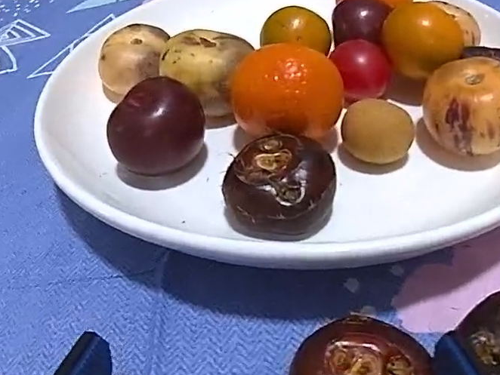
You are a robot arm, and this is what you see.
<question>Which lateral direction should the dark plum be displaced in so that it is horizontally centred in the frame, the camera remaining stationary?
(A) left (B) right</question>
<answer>(B)</answer>
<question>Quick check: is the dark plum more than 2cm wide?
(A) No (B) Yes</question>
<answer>(B)</answer>
